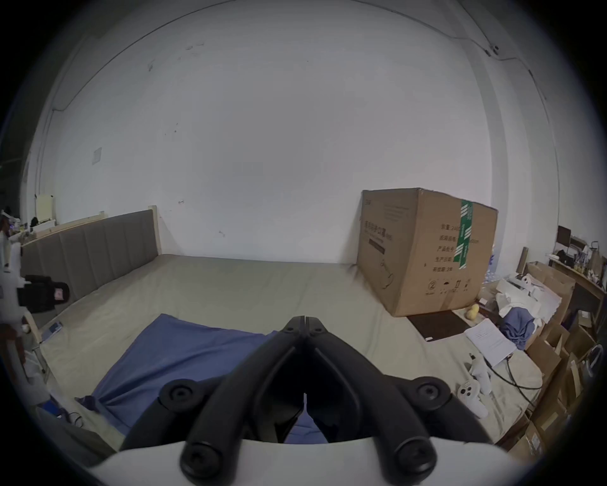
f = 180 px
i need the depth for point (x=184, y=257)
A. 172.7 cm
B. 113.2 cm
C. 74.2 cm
B
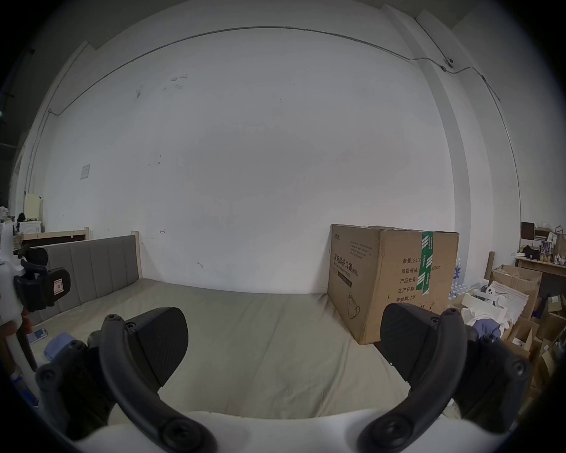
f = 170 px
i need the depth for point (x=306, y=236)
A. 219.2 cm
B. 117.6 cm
B
